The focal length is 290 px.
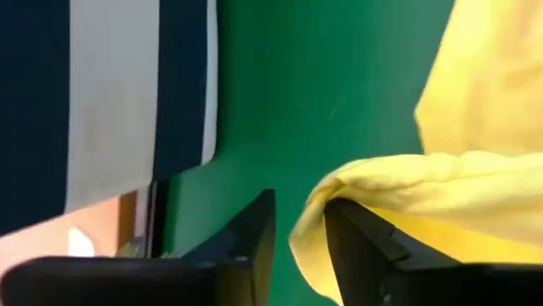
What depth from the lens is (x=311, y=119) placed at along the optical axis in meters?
0.241

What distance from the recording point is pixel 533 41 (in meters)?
0.154

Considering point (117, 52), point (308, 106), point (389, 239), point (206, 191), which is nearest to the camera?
point (389, 239)

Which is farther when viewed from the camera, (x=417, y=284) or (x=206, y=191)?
(x=206, y=191)

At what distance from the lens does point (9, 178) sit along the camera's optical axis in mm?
135

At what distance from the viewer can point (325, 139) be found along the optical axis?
234 mm

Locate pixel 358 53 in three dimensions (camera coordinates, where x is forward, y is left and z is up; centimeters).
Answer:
(21.5, -6.4, 7.4)

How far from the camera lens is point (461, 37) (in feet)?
0.574

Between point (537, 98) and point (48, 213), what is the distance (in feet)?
0.893

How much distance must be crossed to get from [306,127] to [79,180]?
0.166 m

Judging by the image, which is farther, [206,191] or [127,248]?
[127,248]

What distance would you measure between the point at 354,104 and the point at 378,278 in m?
0.175

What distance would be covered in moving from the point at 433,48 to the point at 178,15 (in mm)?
185

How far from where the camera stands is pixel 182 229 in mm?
351

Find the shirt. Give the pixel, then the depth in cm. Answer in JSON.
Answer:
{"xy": [339, 186], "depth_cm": 9.8}

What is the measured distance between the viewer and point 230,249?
2.52 inches

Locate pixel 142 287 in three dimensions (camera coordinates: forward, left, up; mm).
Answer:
(35, 16, -17)

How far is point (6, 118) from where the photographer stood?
0.422ft
